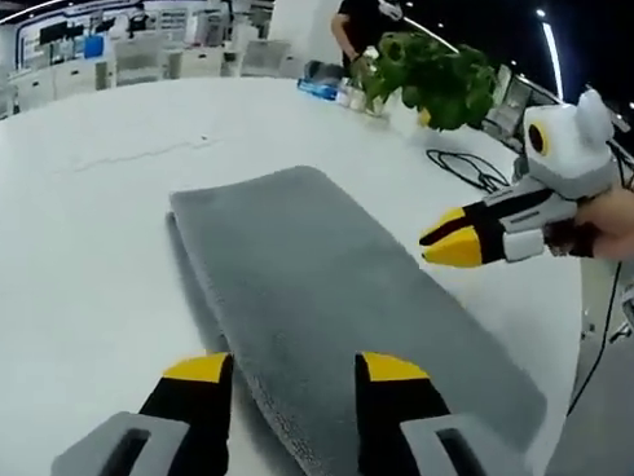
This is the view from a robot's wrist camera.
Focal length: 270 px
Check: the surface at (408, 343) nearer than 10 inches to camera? Yes
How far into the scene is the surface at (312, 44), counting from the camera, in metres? 2.363
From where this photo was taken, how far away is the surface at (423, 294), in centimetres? 21.3
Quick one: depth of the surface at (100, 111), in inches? 16.8
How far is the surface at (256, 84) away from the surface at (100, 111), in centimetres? 51.7
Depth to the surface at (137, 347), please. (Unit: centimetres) 13.9
